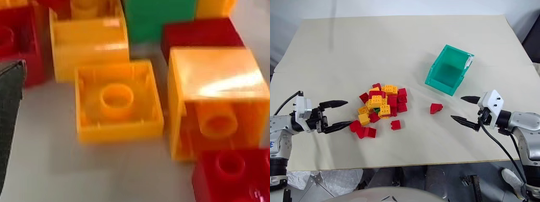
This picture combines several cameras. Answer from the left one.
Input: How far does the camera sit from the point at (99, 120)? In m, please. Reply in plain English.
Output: Looking through the camera, the point at (99, 120) is about 0.156 metres away.
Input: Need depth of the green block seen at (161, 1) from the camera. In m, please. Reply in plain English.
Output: The distance from the camera to the green block seen at (161, 1) is 0.167 metres.
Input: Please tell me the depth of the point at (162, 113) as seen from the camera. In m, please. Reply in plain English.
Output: From where the picture was taken, the point at (162, 113) is about 0.153 metres away.
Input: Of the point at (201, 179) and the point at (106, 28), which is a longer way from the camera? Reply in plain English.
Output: Depth comparison of the point at (201, 179) and the point at (106, 28): the farther is the point at (106, 28).
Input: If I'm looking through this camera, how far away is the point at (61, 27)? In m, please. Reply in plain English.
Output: The depth at the point at (61, 27) is 0.162 metres.
